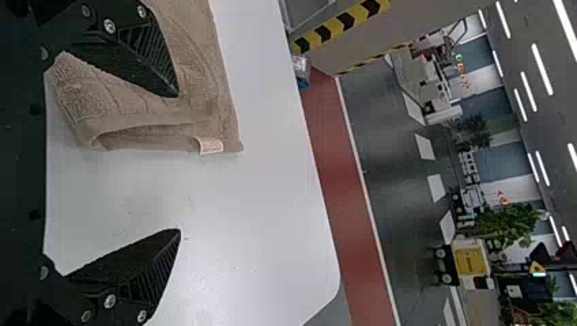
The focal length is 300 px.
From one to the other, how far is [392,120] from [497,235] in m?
4.67

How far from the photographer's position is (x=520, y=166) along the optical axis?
1264.7 cm

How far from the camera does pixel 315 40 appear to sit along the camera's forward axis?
7.403ft

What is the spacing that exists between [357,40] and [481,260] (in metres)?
3.86

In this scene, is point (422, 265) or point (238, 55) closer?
point (238, 55)

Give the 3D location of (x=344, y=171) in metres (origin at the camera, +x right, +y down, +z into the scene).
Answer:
(0.484, 0.094, 2.750)

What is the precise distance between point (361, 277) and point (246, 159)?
2.40 meters

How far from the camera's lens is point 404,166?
4722 mm

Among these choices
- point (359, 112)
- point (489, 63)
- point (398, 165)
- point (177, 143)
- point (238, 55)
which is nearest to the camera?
point (177, 143)

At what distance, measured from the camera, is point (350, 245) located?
8.053 feet

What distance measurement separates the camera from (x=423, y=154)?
21.340 ft

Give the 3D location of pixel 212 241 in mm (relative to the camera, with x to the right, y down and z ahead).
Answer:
(-79, 78, 291)

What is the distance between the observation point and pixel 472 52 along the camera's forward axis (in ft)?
40.74

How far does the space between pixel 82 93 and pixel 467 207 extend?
9.39m

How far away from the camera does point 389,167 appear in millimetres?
4022

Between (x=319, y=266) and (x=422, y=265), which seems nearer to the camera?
(x=319, y=266)

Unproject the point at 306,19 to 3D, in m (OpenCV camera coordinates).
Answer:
(0.105, -1.072, 2.215)

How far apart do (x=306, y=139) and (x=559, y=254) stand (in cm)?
628.9

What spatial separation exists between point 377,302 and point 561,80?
20.680ft

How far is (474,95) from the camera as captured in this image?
1278.4 cm

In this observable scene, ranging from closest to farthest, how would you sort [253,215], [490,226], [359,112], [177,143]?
[177,143]
[253,215]
[359,112]
[490,226]

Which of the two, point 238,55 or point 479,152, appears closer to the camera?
point 238,55

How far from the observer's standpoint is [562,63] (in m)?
5.53
